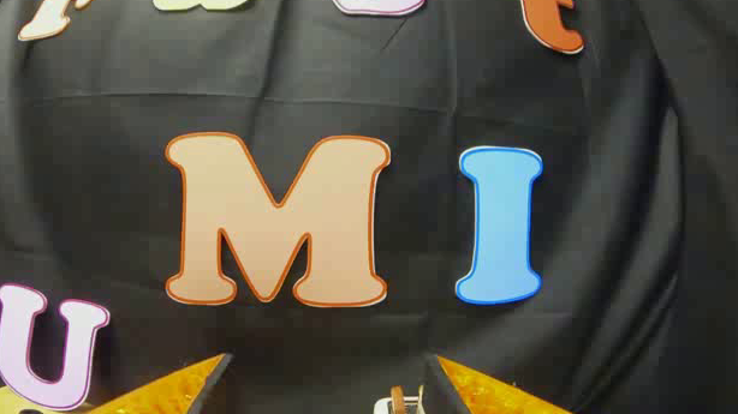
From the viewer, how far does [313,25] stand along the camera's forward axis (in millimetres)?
710

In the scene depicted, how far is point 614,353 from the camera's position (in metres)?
0.610

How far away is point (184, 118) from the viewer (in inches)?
24.81

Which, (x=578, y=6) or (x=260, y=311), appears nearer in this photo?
(x=260, y=311)

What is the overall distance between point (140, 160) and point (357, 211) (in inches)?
16.06

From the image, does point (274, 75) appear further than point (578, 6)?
No

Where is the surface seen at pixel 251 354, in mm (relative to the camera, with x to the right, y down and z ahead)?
(-206, 304, 627)

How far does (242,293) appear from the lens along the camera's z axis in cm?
63.2

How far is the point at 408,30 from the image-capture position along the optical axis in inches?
28.60

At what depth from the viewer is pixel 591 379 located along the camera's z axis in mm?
604

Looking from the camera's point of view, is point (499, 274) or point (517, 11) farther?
point (517, 11)

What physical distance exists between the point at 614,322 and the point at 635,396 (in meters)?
0.230

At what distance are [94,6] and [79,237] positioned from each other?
0.598m

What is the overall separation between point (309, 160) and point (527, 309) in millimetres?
491

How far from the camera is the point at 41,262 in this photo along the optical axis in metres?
0.537

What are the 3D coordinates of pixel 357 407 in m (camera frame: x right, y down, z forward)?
(-0.015, 0.422, 0.629)

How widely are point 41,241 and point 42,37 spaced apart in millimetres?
541

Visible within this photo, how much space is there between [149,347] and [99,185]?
358mm

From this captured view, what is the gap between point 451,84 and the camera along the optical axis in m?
0.708

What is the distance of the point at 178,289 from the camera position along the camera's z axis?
0.597 metres

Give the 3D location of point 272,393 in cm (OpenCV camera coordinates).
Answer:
(-17.2, 39.3, 62.4)
